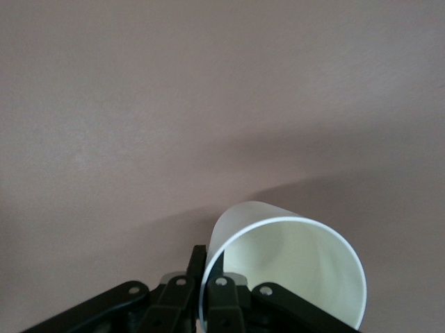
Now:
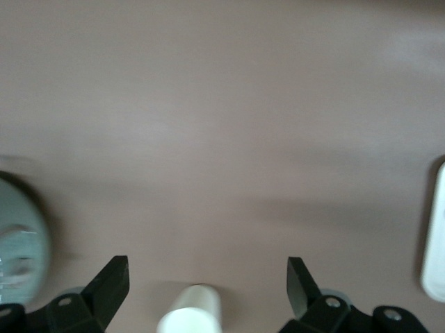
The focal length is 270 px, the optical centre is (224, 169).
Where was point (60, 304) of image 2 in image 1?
on the gripper
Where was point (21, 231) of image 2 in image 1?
out of view
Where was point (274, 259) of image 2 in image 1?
[311, 90]
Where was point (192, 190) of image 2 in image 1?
[131, 16]
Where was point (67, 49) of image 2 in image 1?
out of view
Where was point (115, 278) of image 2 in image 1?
on the gripper
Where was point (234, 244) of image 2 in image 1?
[236, 88]
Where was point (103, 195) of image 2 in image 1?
out of view
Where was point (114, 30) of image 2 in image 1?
out of view
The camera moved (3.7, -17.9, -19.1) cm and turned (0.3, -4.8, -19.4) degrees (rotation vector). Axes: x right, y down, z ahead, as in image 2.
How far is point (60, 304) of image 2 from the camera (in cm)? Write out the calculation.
Match in image 1: it moves with the camera, so can't triangulate
Depth ~ 10.3 cm
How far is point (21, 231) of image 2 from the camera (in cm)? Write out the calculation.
Match in image 1: out of view, so can't triangulate
Depth ~ 38.7 cm
